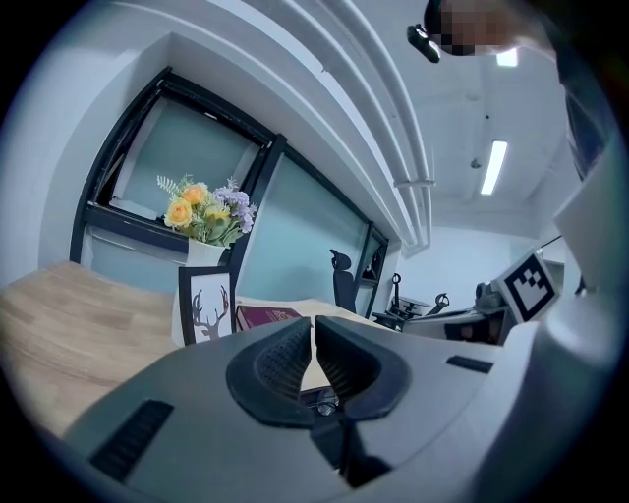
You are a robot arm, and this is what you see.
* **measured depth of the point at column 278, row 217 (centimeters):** 112
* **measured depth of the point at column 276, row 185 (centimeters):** 106
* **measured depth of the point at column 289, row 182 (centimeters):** 114
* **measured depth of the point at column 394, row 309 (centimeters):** 219
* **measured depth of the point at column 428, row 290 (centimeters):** 271
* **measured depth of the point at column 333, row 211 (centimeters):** 160
